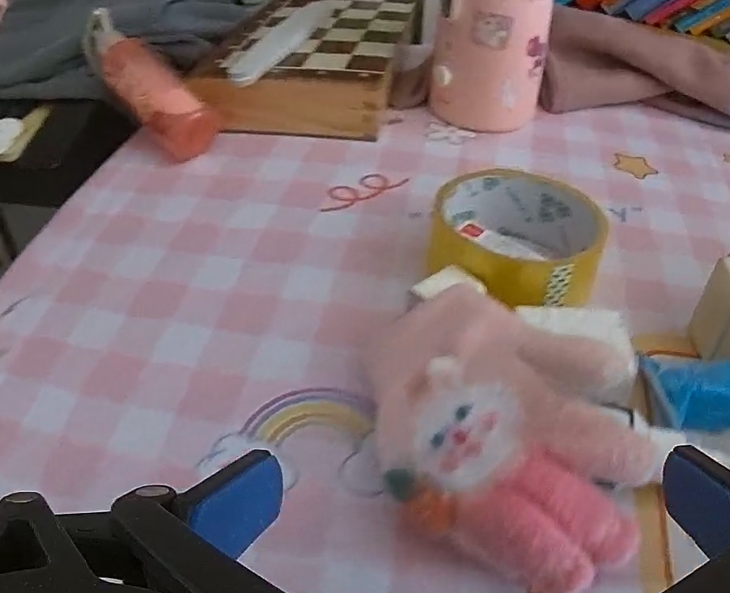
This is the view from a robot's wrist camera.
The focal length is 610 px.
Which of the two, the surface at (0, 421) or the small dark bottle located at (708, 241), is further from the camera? No small dark bottle in this image
I'd like the distance from the camera to the surface at (48, 460). (Unit: m) Leave out the unit. 0.238
How far from the camera would you say the surface at (481, 518) is in m? Leave out the unit. 0.191
How far is the orange bottle located at (151, 90) from me, looking through this camera in m? Leave out the unit. 0.389
Find the counter and give the pixel. (167, 300)
